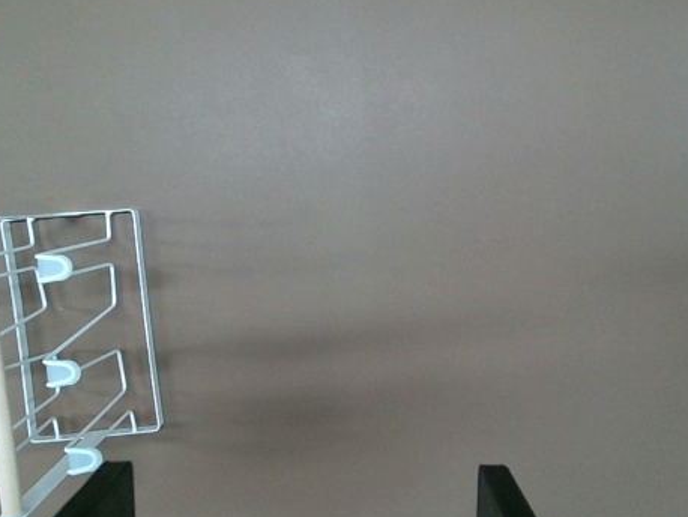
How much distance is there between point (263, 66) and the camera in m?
0.561

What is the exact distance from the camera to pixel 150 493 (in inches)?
23.89

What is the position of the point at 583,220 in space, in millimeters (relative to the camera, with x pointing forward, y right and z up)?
(588, 243, 39)

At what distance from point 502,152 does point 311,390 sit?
0.308 metres

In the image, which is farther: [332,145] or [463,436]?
[463,436]

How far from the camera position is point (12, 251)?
0.562 metres

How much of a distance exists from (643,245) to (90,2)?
1.958ft

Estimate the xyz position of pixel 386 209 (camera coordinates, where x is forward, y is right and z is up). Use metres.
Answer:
(0.581, 0.043, 0.049)

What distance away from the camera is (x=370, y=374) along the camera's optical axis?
60.0 centimetres

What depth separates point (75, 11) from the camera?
54.9 cm

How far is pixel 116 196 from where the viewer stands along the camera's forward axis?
571 millimetres

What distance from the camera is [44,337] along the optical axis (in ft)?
1.917

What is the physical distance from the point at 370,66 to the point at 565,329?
333mm

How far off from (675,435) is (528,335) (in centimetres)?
19.8

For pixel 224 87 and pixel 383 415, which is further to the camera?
pixel 383 415

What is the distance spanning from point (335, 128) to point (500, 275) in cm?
22.3

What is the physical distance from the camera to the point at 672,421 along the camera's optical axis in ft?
2.023

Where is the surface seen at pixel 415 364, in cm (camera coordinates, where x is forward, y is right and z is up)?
(60.0, 7.3, -10.9)

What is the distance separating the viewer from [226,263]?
582mm

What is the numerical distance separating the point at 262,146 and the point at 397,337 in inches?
9.23

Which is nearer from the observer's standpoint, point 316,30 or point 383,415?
point 316,30
